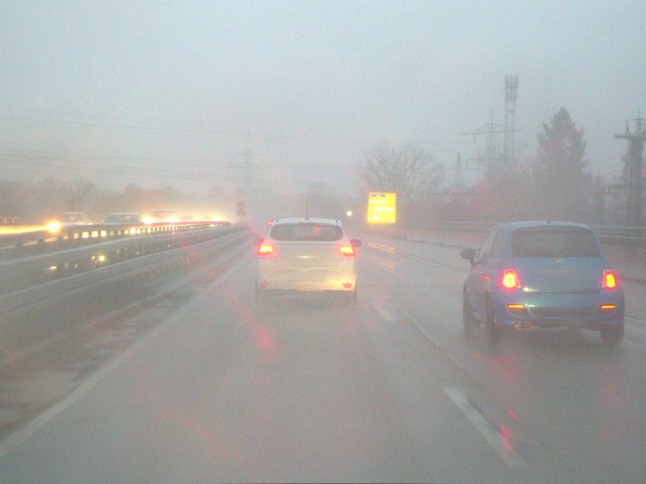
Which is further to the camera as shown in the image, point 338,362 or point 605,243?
point 338,362

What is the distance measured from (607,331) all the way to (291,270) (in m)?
7.70

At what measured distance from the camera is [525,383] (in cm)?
1536

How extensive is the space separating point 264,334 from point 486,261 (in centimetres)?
706

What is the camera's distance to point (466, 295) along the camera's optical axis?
15.5 m

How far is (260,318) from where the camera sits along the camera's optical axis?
2205 cm

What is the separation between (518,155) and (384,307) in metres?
7.00

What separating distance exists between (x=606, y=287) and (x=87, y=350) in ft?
18.9

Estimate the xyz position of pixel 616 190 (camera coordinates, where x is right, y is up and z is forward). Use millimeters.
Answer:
(3262, 574, 15375)

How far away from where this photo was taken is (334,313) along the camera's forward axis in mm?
22106

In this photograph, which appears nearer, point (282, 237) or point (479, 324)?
point (479, 324)

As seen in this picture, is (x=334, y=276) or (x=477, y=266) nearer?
(x=477, y=266)

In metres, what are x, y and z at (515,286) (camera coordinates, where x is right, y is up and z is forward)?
(2.15, -0.50, 15.40)

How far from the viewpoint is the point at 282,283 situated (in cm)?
2205

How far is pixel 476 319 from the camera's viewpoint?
50.7ft

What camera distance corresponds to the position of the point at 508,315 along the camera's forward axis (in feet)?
50.5

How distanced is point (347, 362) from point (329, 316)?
790 millimetres

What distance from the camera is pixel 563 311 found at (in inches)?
602

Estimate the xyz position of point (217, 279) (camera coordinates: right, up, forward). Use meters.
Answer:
(-1.67, -0.58, 21.85)

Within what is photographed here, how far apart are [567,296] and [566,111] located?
2033 mm

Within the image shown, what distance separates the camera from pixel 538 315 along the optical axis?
50.0 feet
